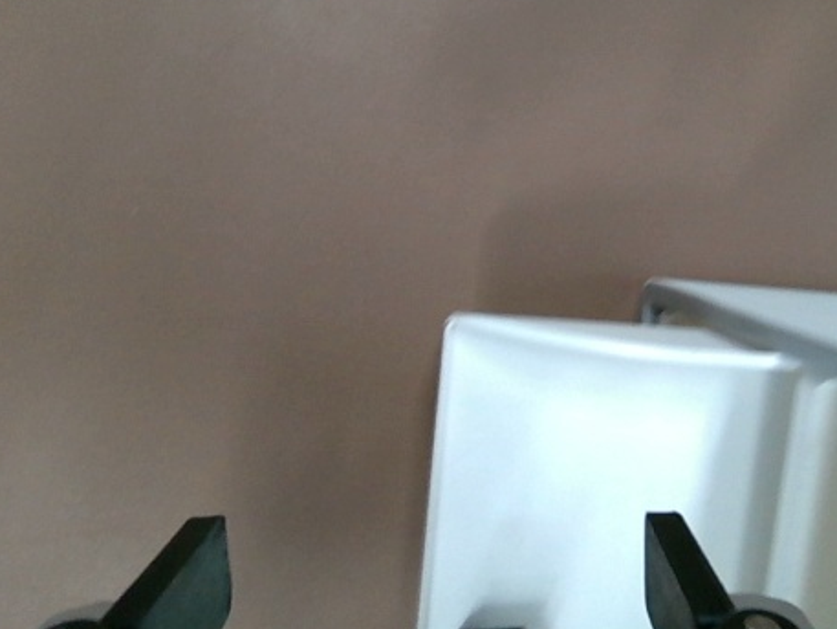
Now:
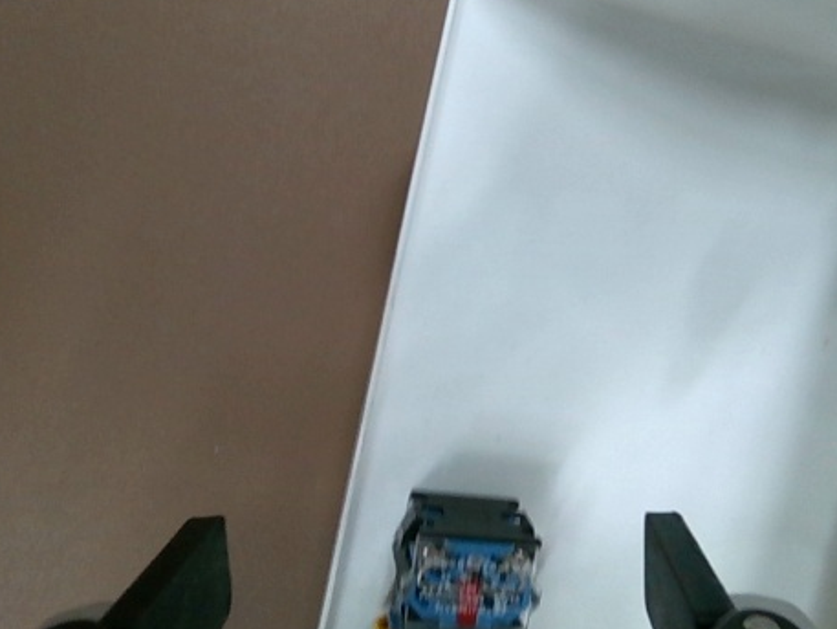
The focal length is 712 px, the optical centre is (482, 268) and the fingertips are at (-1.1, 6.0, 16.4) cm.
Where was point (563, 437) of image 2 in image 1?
[548, 584]
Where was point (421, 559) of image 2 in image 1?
out of view
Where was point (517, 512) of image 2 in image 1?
out of view
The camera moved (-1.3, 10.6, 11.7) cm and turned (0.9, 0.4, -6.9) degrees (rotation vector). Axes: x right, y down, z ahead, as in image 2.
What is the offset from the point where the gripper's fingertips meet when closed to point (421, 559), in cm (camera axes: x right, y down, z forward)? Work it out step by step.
In image 1: out of view, so can't triangulate
Depth ≈ 17.1 cm
Right of the camera = (x − centre x) × depth / focal length = (421 − 482) × 17.1 / 712 = -1.5 cm
Down from the camera = (y − centre y) × depth / focal length = (559 − 268) × 17.1 / 712 = 7.0 cm
Offset = (right, down, depth) − fingertips = (-1.5, 7.0, 17.1) − (-1.1, 6.0, 16.4) = (-0.4, 1.0, 0.7) cm
Between the fingers? maybe
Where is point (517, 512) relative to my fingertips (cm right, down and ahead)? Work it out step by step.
In image 1: out of view, so can't triangulate
Depth ≈ 19.3 cm
Right of the camera = (x − centre x) × depth / focal length = (517 − 482) × 19.3 / 712 = 0.9 cm
Down from the camera = (y − centre y) × depth / focal length = (512 − 268) × 19.3 / 712 = 6.6 cm
Offset = (right, down, depth) − fingertips = (0.9, 6.6, 19.3) − (-1.1, 6.0, 16.4) = (2.0, 0.6, 2.9) cm
Between the fingers? no
